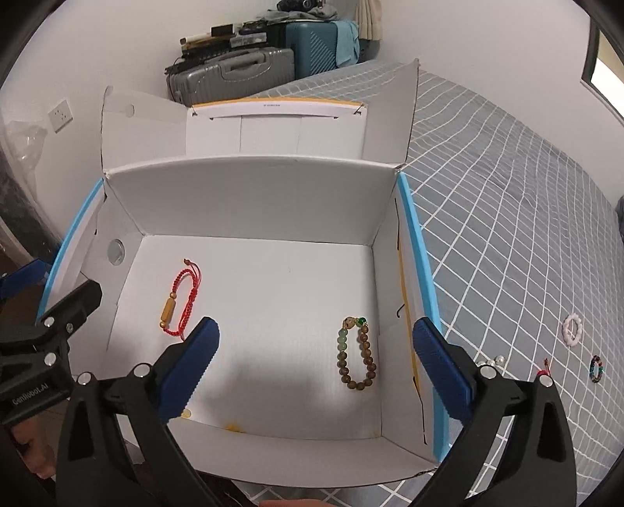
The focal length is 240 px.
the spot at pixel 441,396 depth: 7.2cm
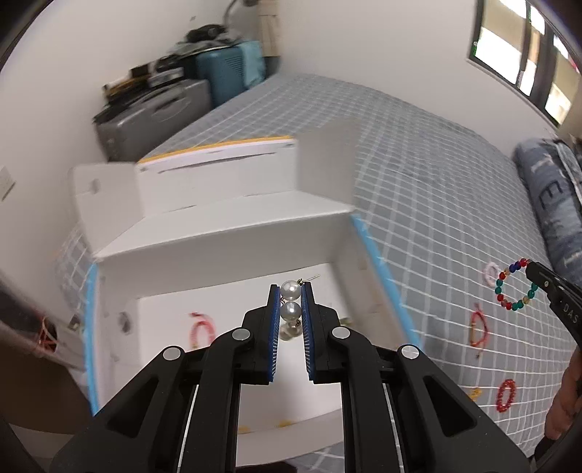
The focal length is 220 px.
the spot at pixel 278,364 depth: 26.2cm
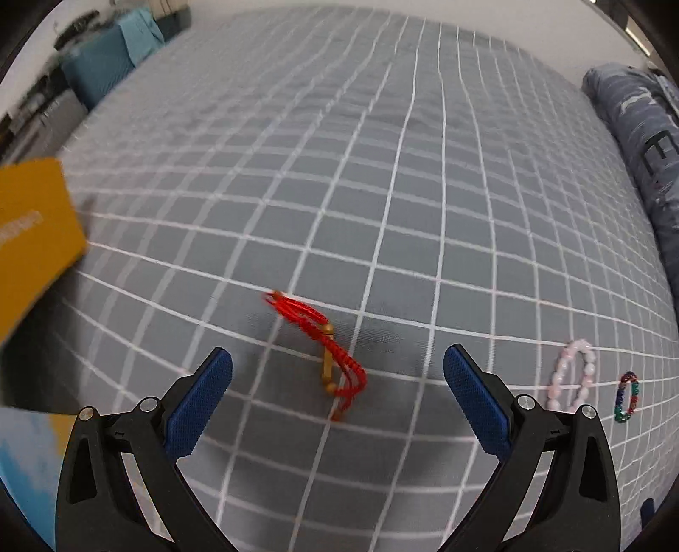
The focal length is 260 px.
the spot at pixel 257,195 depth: 21.1cm
